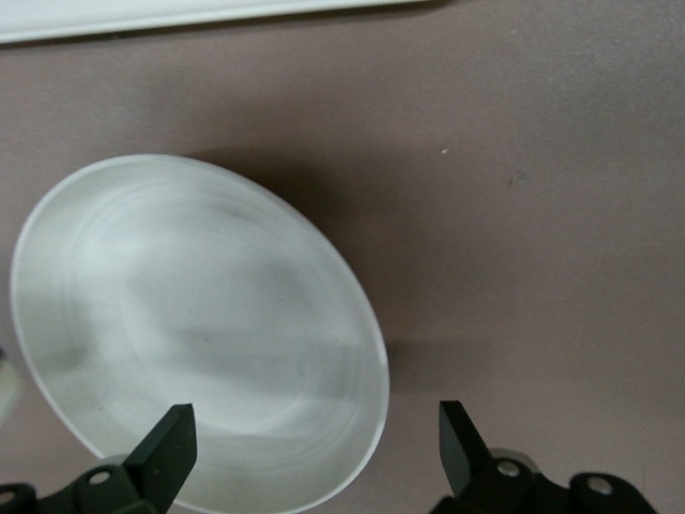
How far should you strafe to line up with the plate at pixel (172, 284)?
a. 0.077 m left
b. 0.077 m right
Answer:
a. 0.077 m left
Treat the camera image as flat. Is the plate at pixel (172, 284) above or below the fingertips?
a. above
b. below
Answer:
a. above
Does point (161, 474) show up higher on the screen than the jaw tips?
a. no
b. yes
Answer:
a. no
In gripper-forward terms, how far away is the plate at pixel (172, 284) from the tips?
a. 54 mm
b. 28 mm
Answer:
a. 54 mm
